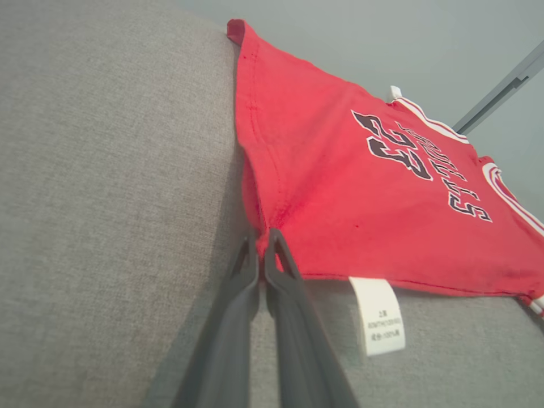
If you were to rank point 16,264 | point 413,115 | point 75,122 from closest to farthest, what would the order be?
point 16,264 → point 75,122 → point 413,115

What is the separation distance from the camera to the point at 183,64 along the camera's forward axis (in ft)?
0.71

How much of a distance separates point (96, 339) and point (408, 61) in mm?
761

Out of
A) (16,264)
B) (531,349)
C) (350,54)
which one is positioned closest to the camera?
(16,264)

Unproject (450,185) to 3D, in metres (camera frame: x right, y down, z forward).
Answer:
(0.176, -0.018, 0.277)

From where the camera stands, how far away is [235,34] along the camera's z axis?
0.977 feet

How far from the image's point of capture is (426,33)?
23.33 inches

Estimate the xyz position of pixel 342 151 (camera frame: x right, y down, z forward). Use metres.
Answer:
(0.055, -0.041, 0.218)

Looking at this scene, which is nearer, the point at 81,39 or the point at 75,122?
the point at 75,122

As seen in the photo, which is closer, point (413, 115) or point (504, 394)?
point (504, 394)

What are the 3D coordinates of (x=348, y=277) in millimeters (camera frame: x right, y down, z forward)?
(36, 35, 134)

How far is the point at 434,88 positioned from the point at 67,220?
808 millimetres

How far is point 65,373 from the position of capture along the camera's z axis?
88 millimetres

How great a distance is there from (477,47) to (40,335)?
0.85 meters

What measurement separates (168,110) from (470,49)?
73.8cm

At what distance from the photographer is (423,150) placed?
0.31 metres

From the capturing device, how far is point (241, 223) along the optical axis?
0.15 metres

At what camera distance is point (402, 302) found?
0.557 feet

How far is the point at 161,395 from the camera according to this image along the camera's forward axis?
0.10 meters

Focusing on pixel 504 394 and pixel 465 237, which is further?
pixel 465 237

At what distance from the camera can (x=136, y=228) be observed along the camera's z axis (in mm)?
123

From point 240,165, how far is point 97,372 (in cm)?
12.1

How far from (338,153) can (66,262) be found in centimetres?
17.9
